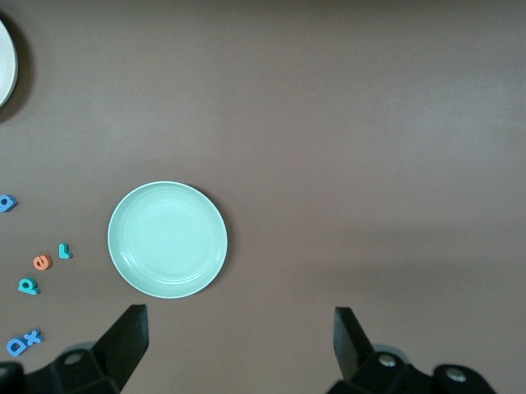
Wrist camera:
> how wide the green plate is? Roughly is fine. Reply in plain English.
The real width of the green plate is roughly 200 mm.
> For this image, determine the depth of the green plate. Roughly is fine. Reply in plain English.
Looking through the camera, the green plate is about 546 mm away.
